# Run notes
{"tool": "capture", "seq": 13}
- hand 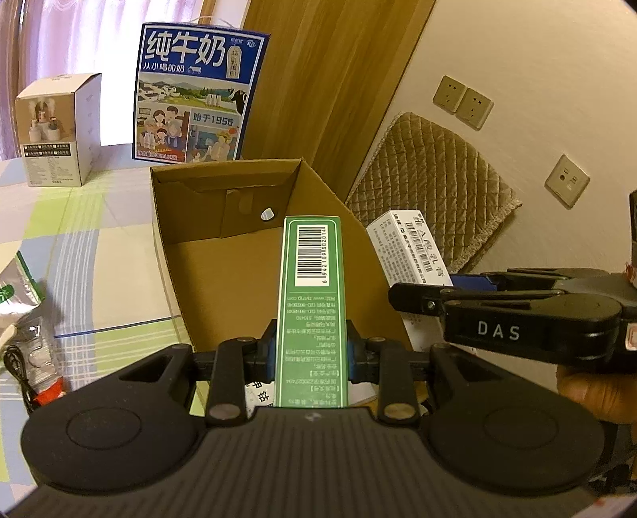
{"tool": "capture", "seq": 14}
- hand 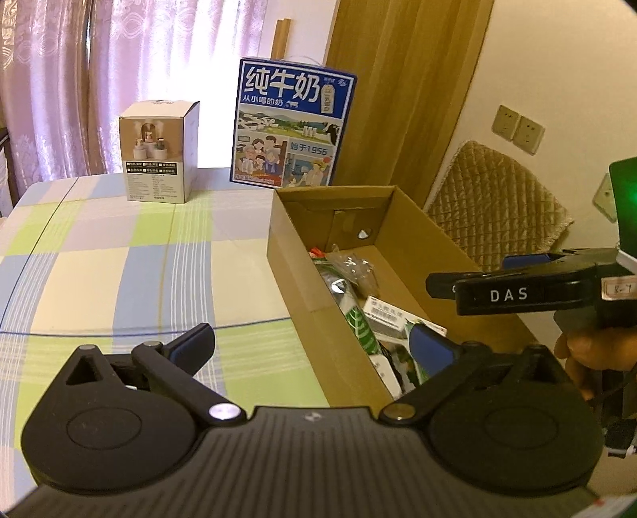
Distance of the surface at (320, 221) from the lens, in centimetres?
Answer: 45.5
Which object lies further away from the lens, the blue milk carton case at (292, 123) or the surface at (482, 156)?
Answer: surface at (482, 156)
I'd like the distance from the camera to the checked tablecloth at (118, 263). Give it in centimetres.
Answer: 39.1
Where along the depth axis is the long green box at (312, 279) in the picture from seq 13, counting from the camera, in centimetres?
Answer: 13.1
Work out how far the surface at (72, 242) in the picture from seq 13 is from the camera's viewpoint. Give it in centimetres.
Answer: 32.0
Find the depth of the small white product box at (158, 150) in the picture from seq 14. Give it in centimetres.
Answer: 45.1
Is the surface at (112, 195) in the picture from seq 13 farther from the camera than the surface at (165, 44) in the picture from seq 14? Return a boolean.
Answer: false
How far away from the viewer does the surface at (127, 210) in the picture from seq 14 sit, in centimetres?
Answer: 48.6
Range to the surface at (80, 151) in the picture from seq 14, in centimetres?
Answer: 104.2
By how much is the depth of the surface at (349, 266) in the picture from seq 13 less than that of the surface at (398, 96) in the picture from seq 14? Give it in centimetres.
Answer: 33.6
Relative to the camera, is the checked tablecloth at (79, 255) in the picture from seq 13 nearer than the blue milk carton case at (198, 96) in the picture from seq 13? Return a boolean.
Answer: true
